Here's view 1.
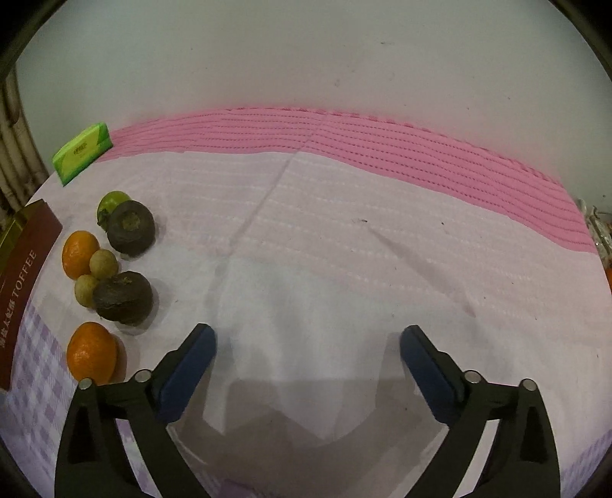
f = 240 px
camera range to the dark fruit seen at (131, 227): 5.4in
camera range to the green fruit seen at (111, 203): 5.6in
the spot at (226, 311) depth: 4.9in
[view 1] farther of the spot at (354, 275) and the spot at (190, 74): the spot at (190, 74)
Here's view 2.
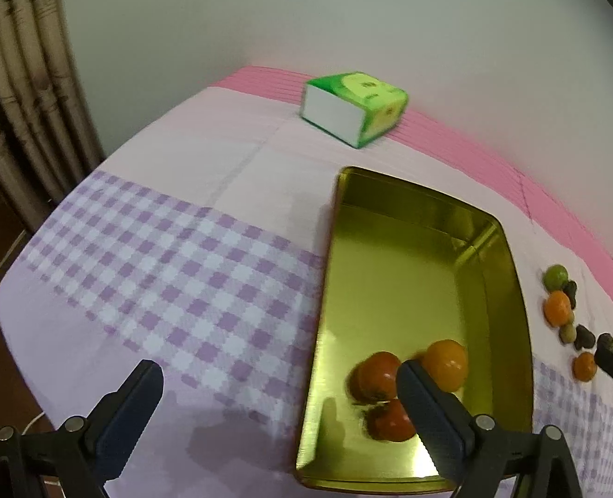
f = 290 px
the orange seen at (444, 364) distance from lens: 6.7in
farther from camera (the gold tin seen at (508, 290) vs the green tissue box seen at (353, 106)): the green tissue box
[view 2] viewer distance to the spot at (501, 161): 17.3in
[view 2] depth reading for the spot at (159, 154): 11.3in
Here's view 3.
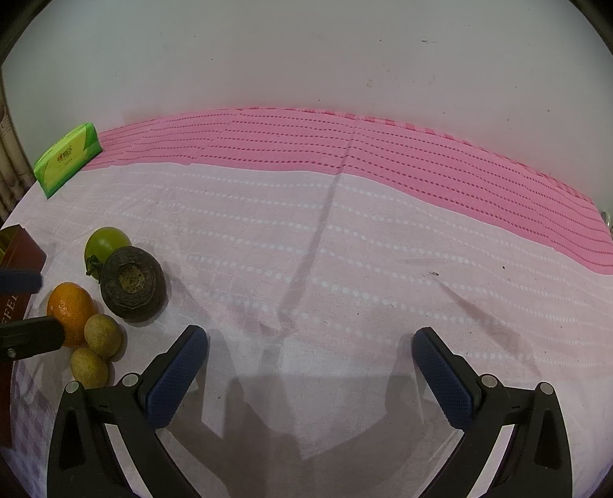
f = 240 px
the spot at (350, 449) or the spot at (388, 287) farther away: the spot at (388, 287)
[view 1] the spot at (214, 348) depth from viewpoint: 4.2in
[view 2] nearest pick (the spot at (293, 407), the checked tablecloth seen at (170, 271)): the spot at (293, 407)
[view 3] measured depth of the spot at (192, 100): 11.8in
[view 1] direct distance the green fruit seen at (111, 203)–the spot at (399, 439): 9.9in
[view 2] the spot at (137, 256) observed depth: 8.2in
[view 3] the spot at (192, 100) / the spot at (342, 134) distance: 9.9in
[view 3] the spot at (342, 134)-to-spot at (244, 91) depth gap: 1.6in
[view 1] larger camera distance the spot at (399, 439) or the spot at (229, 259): the spot at (229, 259)
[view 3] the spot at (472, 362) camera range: 3.9in
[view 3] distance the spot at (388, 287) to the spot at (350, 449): 3.4in
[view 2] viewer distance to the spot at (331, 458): 5.8in
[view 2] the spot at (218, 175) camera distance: 10.9in
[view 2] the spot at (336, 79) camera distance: 13.1in
